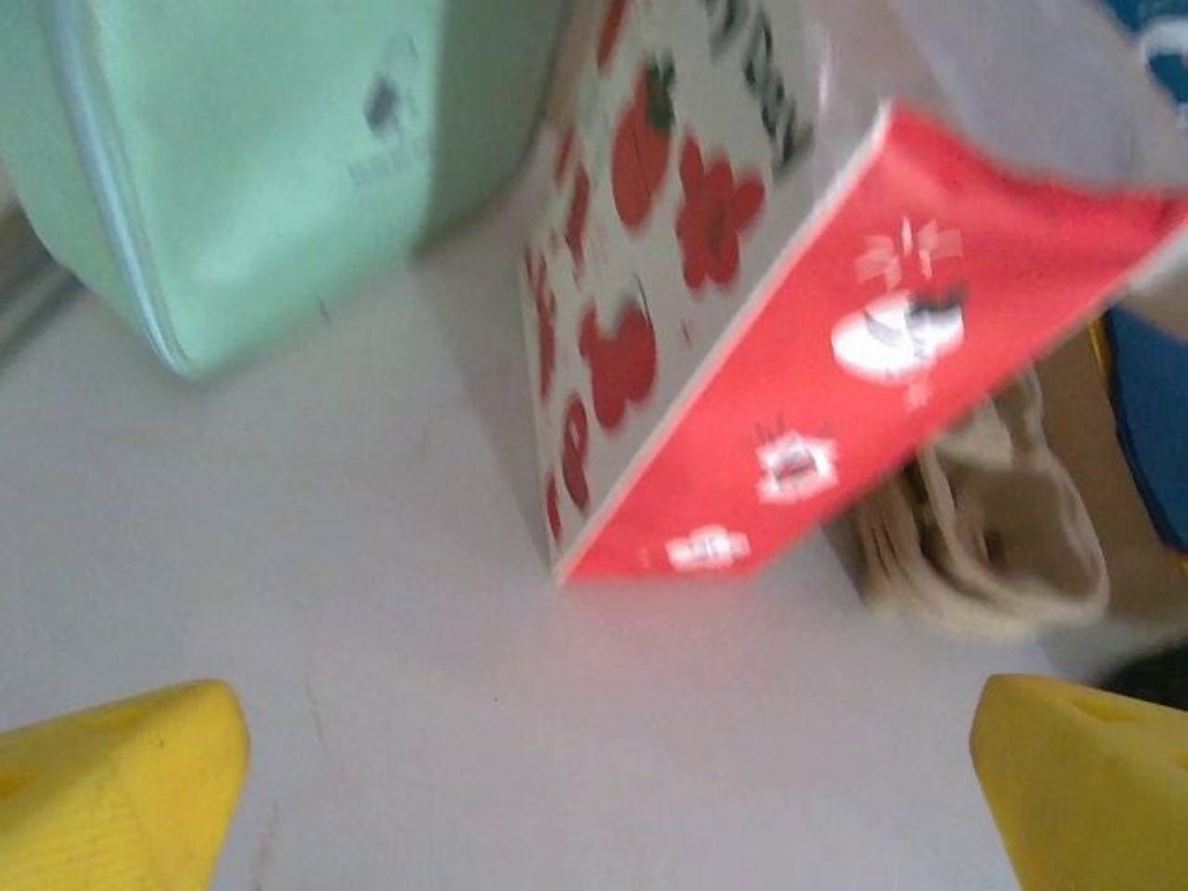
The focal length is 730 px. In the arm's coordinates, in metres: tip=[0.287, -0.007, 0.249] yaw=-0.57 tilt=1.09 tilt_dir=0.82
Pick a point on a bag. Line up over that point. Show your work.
Bag: at (225, 162)
Going straight down, the gripper lands at: (410, 871)
Error right in the image ~ -0.112 m
Error up in the image ~ 0.215 m
Image right, in the arm's axes = (cos(yaw), sin(yaw)) = (cos(-0.57), sin(-0.57)) = (0.842, -0.540)
Image up, in the arm's axes = (-sin(yaw), cos(yaw)) = (0.540, 0.842)
Move = error right * image right + error up * image up = -0.112 * (0.842, -0.540) + 0.215 * (0.540, 0.842) = (0.022, 0.242) m
Target = tip + move = (0.287, -0.007) + (0.022, 0.242) = (0.309, 0.235) m
Distance to move = sqrt(0.022**2 + 0.242**2) = 0.243 m
Lined up before moving (within 0.02 m)? 0.243 >= 0.02, so no
